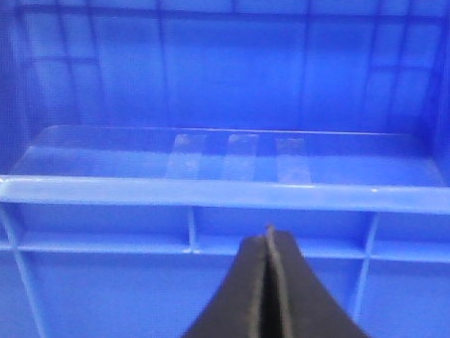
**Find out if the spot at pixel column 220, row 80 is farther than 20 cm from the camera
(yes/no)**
yes

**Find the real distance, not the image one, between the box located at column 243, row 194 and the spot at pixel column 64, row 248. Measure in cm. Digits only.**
7.1

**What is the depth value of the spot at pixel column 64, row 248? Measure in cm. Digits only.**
18.8

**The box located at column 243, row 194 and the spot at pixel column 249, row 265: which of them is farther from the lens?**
box located at column 243, row 194

